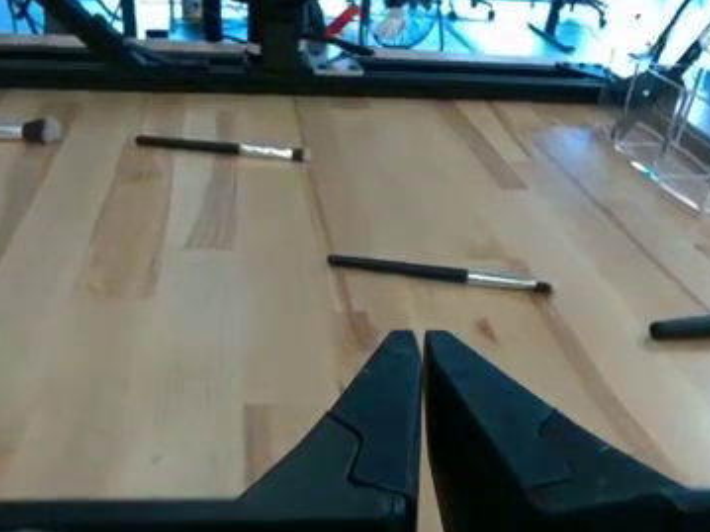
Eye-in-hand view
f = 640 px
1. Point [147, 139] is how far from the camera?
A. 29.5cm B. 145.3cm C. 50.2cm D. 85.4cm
C
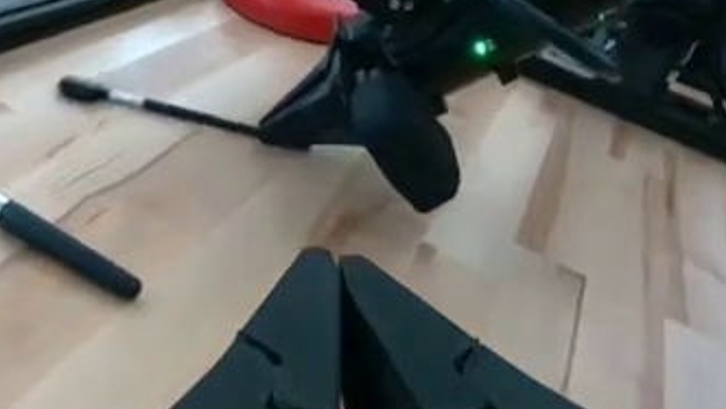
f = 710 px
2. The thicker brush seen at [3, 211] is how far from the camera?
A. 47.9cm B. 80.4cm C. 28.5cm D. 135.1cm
C
